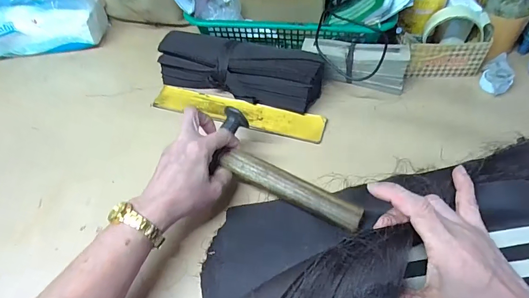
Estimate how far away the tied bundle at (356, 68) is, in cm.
53.2
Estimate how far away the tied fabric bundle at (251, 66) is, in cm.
53.4
